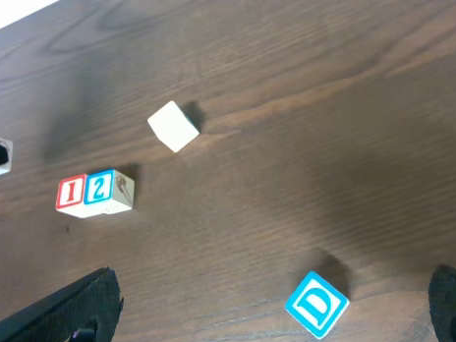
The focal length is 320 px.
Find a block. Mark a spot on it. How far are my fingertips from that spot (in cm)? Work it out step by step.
Where the fingertips would meet: pixel (268, 292), depth: about 9.5 cm
Block: pixel (316, 305), depth: about 19.9 cm
Forward = object depth - fingertip depth = 19.9 - 9.5 = 10.4 cm
Right of the fingertips: about 3.0 cm
Down from the fingertips: about 4.6 cm
Straight-line distance = sqrt(forward^2 + right^2 + down^2) = sqrt(10.4^2 + 3.0^2 + 4.6^2) = 11.8 cm
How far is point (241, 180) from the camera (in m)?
0.280
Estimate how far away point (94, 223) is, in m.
0.305
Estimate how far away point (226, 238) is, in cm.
26.4
